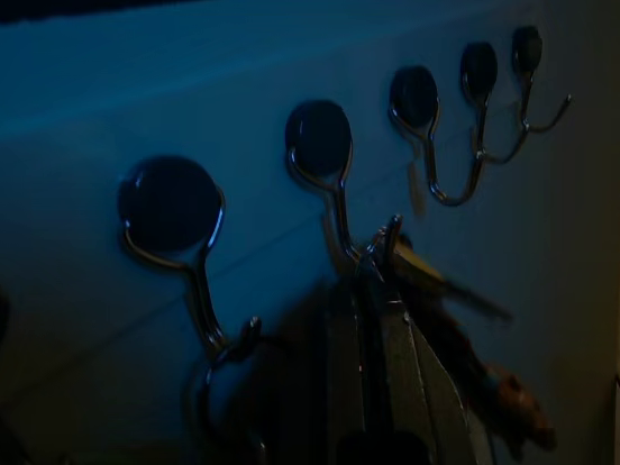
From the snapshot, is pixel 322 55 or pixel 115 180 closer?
pixel 115 180

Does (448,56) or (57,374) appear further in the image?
(448,56)

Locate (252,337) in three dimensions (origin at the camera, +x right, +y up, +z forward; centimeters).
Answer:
(-1.3, -2.4, 10.2)

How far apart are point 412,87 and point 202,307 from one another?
8.9cm

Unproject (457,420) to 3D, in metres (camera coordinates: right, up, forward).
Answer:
(0.023, -0.029, 0.069)

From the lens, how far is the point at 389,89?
0.125m

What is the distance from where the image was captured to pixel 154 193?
0.272 feet

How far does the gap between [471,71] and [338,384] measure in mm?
124

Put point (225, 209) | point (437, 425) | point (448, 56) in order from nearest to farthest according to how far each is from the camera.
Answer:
1. point (437, 425)
2. point (225, 209)
3. point (448, 56)

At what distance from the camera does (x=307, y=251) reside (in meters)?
0.106

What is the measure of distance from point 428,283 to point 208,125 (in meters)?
0.075

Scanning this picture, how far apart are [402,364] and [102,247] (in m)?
0.057

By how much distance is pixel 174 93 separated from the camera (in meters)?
0.091

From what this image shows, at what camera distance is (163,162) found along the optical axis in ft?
0.280

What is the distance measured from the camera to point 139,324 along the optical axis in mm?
86

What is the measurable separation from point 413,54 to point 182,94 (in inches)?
3.52

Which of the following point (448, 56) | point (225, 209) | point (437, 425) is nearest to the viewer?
point (437, 425)

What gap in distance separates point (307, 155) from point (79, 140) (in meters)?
0.045

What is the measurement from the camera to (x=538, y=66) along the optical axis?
173 millimetres

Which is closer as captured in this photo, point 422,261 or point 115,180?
point 115,180

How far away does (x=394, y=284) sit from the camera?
107mm

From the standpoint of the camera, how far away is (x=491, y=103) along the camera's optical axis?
157 mm

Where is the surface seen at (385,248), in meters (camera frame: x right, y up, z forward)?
(0.019, -0.004, 0.110)
